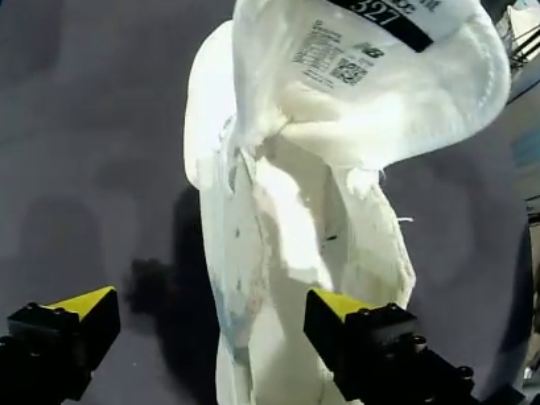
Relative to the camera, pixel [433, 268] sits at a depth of 8.3 in.
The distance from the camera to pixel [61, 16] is 7.9 in.
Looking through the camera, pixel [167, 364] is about 6.6 in away.
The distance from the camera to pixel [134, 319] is 6.6 in.
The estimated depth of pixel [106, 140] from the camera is 7.4 in.
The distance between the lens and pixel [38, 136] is 7.0 in.
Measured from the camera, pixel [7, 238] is 6.2 in away.
